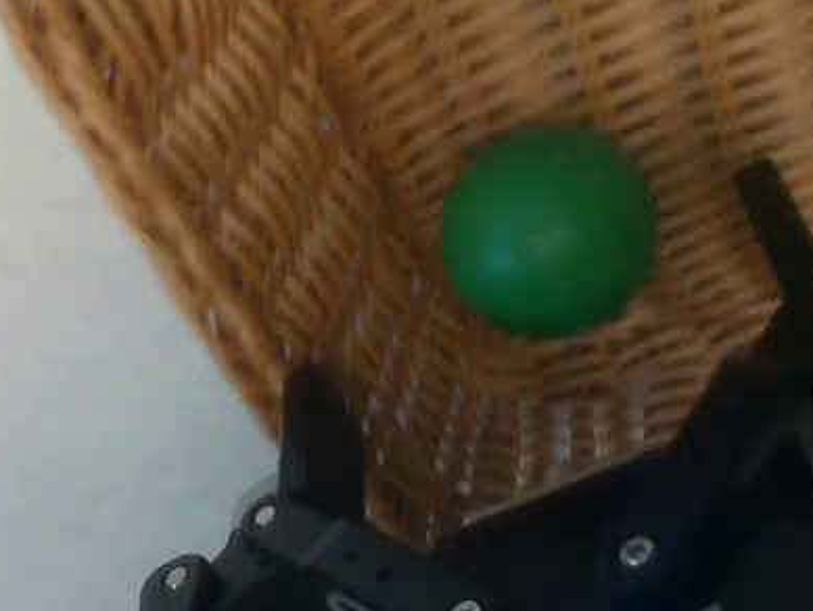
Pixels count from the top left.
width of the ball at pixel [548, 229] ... 0.044 metres
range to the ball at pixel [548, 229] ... 0.249 metres
